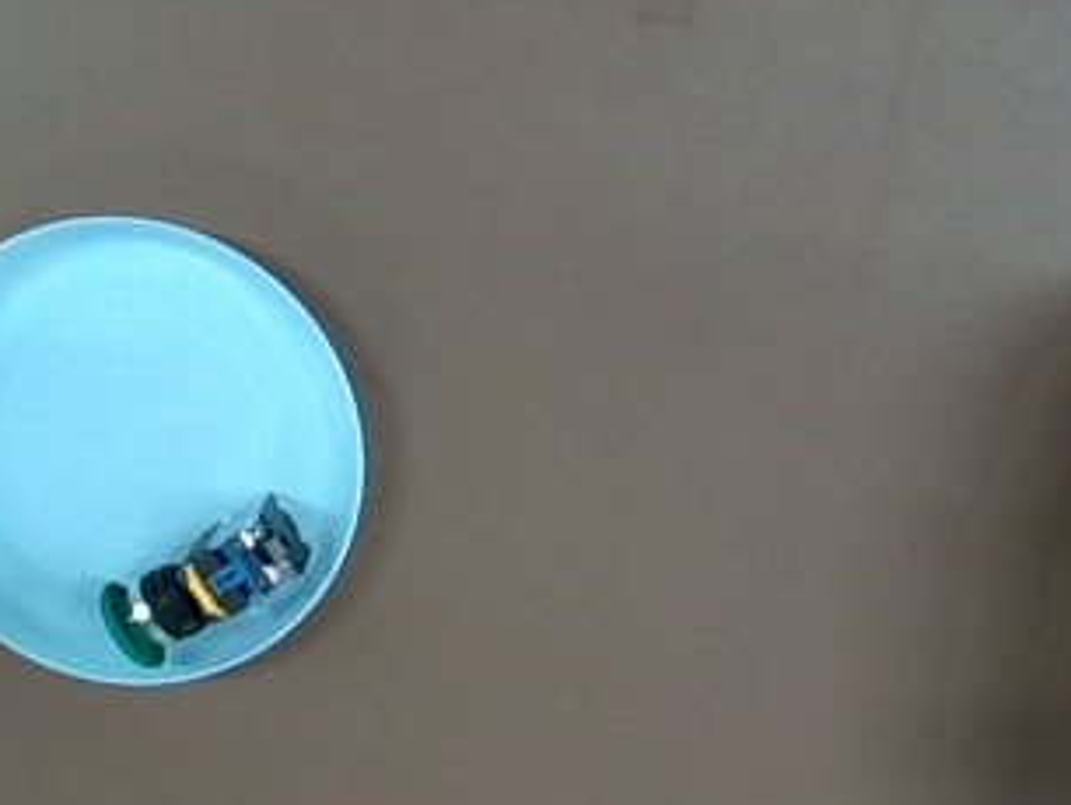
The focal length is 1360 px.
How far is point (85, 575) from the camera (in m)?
0.555
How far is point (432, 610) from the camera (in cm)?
56.2
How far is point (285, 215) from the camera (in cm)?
52.3
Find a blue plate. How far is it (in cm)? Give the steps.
Location: (113, 383)
Edge pixels: (126, 218), (126, 680)
Size in the image = 680 - 218 = 462 px
Actual size ≈ 18.4 cm
Distance = focal length * actual size / size in the image = 1360 * 18.4 / 462 = 54.2 cm
